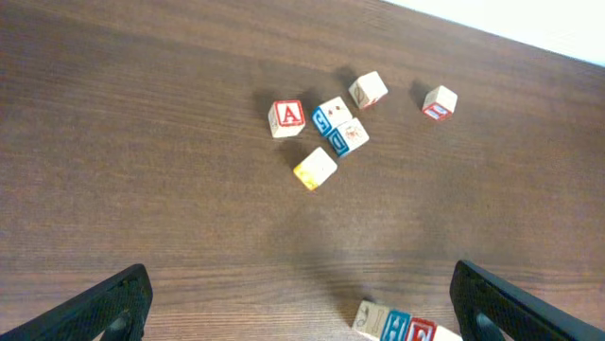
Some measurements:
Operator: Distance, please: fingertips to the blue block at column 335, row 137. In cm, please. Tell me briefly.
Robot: The blue block at column 335, row 137 sits 27.6 centimetres from the gripper's fingertips.
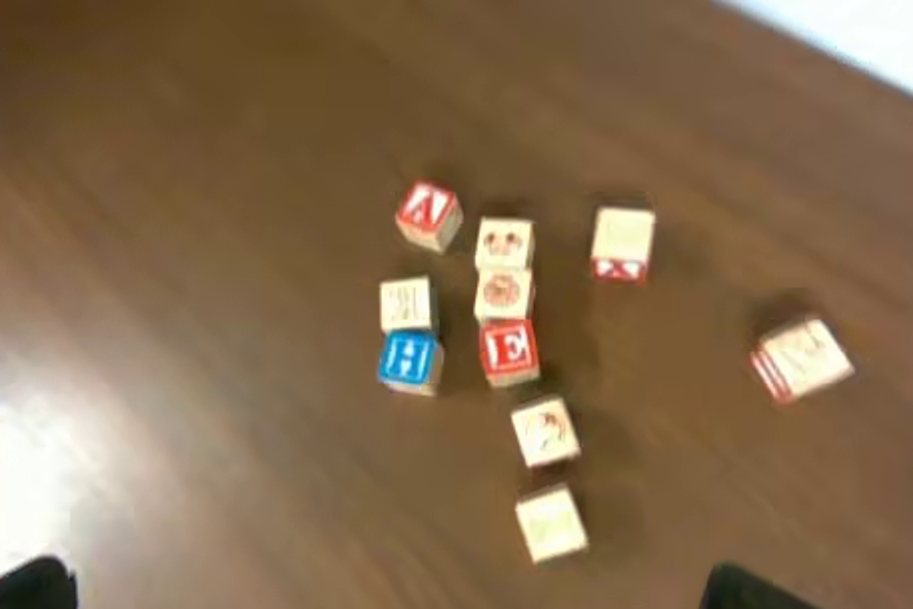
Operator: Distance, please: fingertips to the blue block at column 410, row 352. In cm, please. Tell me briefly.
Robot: The blue block at column 410, row 352 sits 29.7 centimetres from the gripper's fingertips.
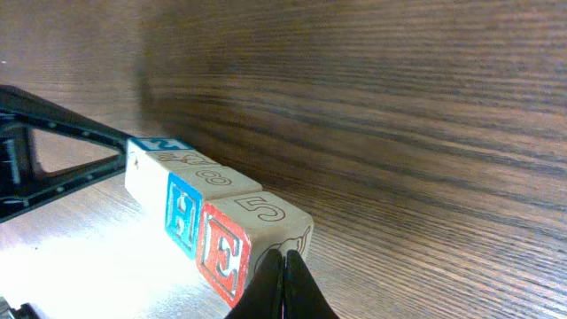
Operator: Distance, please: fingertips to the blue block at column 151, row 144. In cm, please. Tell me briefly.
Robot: The blue block at column 151, row 144 sits 11.3 centimetres from the gripper's fingertips.
